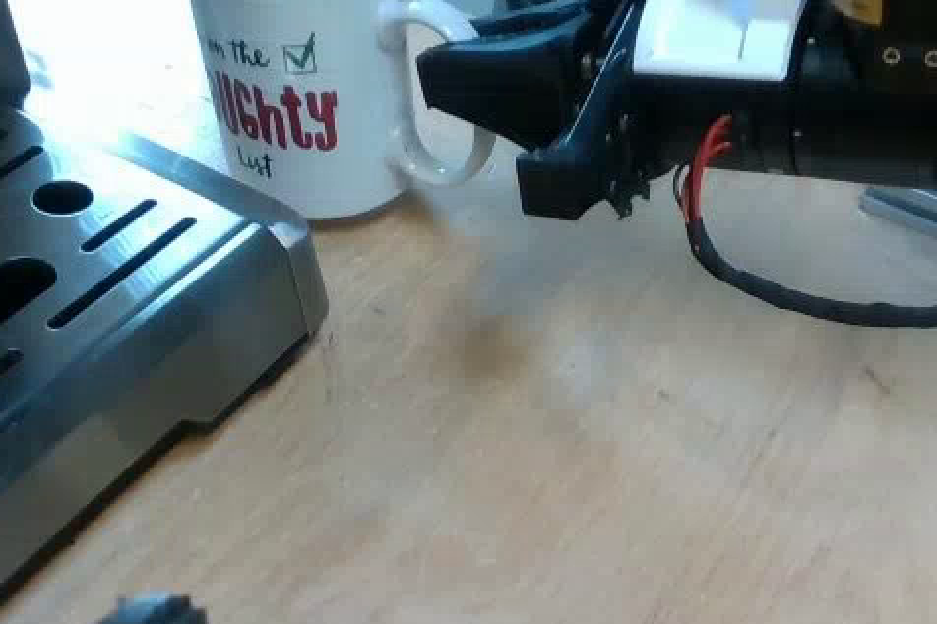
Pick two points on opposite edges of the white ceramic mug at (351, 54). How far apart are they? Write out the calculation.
True span ~ 10.4 cm
Endpoints: (211, 87), (470, 27)
Span in pixels = sqrt((470 - 211)**2 + (87 - 27)**2) = 266 px
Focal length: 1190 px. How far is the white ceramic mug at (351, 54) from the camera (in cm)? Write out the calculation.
Depth = focal length * true span / span in pixels = 1190 * 10.4 / 266 = 46.5 cm
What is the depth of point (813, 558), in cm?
41.7
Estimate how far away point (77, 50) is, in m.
0.56
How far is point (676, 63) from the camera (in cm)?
37.4
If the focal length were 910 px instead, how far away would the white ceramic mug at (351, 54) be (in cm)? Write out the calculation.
Depth = focal length * true span / span in pixels = 910 * 10.4 / 266 = 35.6 cm
